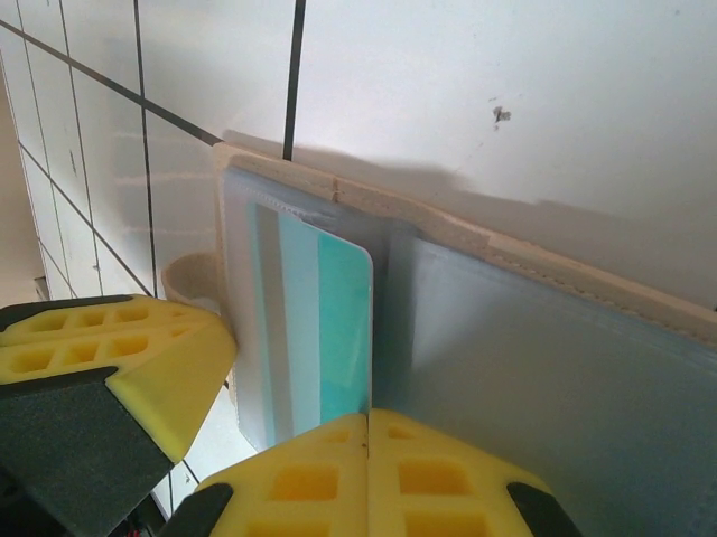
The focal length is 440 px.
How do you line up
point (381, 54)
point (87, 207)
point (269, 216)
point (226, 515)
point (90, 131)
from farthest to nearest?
point (87, 207) > point (90, 131) > point (269, 216) > point (381, 54) > point (226, 515)

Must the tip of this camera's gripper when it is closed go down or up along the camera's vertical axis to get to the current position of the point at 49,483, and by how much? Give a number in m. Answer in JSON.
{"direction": "down", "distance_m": 0.021}

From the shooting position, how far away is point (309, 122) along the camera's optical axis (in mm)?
110

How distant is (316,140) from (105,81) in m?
0.16

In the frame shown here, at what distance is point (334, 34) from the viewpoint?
0.10 meters

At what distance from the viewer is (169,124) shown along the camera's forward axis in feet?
0.55

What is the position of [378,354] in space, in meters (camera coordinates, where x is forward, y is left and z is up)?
(0.101, -0.005, -0.018)

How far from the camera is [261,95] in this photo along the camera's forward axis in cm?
12.1

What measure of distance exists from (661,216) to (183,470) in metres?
0.29

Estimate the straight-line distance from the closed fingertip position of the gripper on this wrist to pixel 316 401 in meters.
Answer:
0.03

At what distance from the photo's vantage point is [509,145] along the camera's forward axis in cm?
7.5

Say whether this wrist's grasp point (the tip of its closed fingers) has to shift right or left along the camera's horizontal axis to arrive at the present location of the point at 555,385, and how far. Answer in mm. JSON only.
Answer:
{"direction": "right", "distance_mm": 31}

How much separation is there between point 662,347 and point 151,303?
0.478ft

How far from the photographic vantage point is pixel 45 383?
0.11 metres

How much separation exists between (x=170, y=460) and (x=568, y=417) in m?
0.11

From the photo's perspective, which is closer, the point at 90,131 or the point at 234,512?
the point at 234,512

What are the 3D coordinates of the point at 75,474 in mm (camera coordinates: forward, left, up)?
(116, 75, -54)

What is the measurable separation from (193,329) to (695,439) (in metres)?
0.12

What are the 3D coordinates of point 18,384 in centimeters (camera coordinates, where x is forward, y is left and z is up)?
(10.8, 8.4, -2.8)

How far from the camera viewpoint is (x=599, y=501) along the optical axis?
0.241ft

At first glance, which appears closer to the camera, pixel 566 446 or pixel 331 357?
pixel 566 446

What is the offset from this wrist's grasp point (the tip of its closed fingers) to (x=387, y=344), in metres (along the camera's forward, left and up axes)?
(0.005, -0.004, 0.019)

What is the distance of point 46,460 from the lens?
0.366 ft

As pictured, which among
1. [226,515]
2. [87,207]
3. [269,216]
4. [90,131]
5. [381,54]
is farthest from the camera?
[87,207]

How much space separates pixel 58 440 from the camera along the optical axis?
111mm

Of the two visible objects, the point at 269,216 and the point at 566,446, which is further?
the point at 269,216
